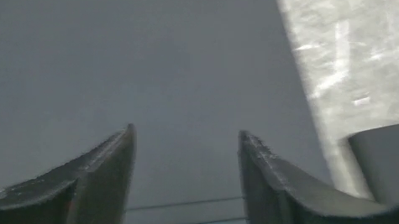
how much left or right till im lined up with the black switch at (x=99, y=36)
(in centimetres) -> 8.5 left
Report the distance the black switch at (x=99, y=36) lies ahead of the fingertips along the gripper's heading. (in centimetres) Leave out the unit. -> 14.5
